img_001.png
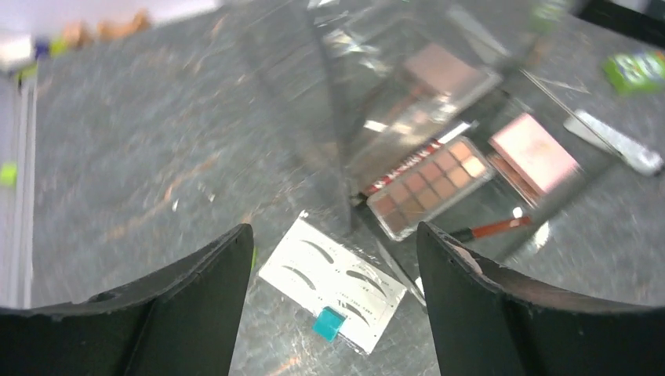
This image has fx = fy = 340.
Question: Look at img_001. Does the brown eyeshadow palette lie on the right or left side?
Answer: right

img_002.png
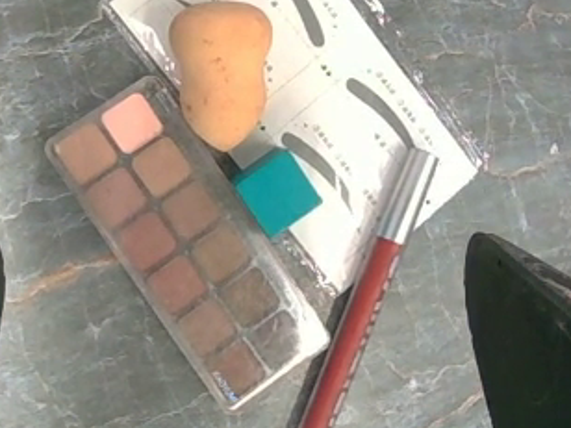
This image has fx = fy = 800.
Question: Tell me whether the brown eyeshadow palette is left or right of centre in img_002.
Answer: left

